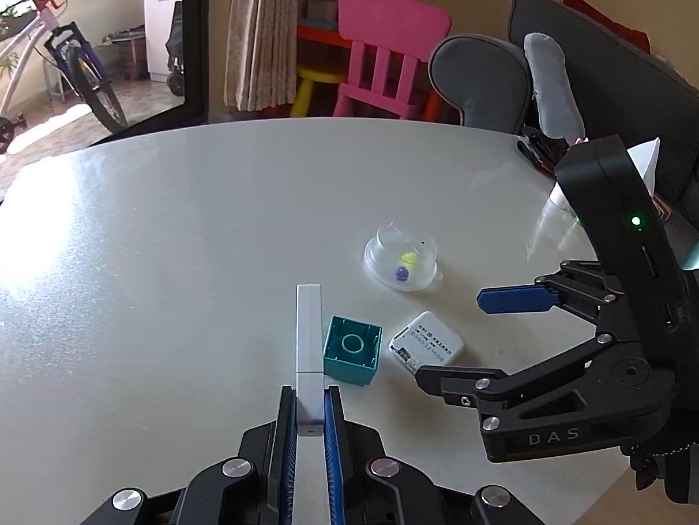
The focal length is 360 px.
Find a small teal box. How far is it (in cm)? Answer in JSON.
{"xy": [352, 344], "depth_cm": 20.9}
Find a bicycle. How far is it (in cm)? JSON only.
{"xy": [73, 63], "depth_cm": 88.8}
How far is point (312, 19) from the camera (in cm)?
110.9
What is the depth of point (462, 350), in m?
0.237
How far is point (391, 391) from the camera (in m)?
0.214
